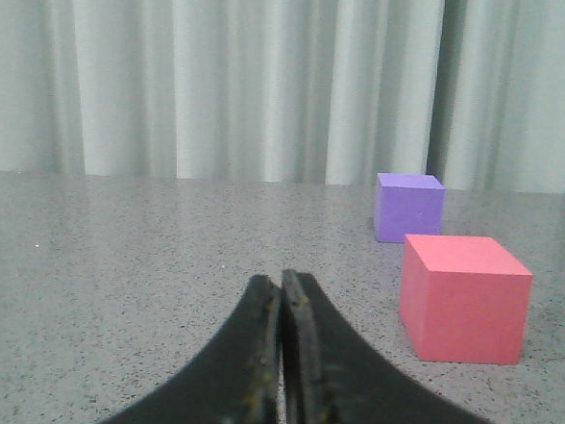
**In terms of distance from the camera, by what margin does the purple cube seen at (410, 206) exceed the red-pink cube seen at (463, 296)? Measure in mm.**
190

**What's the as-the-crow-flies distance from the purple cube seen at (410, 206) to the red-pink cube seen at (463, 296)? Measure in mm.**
199

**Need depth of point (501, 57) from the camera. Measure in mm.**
674

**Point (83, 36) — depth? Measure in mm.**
665

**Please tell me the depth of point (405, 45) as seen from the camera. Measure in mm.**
665

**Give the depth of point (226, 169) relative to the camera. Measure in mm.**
750

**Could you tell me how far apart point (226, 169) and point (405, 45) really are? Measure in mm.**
324

